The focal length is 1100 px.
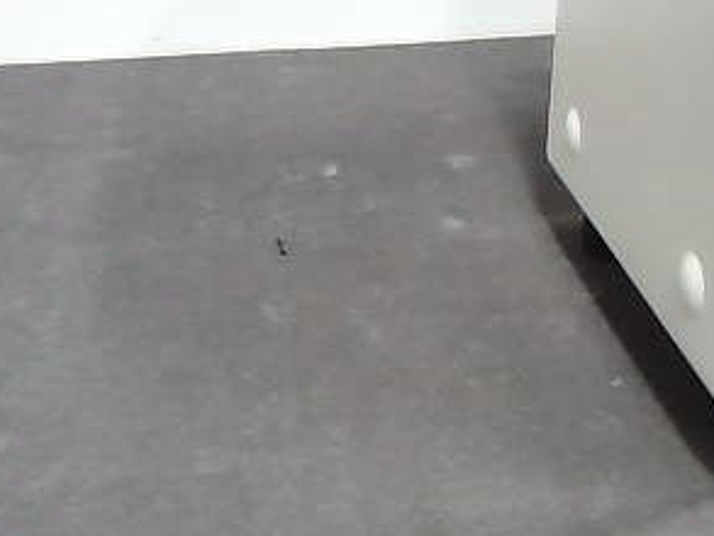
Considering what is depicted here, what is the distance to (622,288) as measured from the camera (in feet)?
1.42

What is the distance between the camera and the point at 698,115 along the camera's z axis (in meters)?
0.31

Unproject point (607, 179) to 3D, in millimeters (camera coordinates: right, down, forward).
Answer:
(88, -31, 392)

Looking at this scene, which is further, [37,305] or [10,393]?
[37,305]

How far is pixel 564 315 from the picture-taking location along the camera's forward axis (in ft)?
1.36

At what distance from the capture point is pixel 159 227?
0.49m

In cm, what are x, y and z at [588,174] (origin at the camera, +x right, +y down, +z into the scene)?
(8.6, -3.5, 41.4)

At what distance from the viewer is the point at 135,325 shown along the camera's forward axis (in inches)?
16.39

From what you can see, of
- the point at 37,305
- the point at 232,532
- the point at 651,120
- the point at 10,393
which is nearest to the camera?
the point at 232,532

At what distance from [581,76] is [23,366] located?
0.23m

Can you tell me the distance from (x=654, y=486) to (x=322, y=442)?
0.339 feet

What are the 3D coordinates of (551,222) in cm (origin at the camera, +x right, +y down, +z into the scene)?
(8.5, -2.0, 48.4)

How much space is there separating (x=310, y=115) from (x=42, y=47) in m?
0.19

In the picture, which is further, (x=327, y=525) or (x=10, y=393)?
(x=10, y=393)

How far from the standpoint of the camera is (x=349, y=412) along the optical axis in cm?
36.2

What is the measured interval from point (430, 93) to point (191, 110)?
13.3cm

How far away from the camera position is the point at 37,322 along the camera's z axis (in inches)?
16.52

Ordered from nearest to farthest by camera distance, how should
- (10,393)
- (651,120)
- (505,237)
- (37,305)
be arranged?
(651,120), (10,393), (37,305), (505,237)

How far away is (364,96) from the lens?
2.075 ft

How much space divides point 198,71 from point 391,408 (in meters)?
0.37

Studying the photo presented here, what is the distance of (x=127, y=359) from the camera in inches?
15.56

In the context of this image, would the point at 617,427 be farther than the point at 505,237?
No
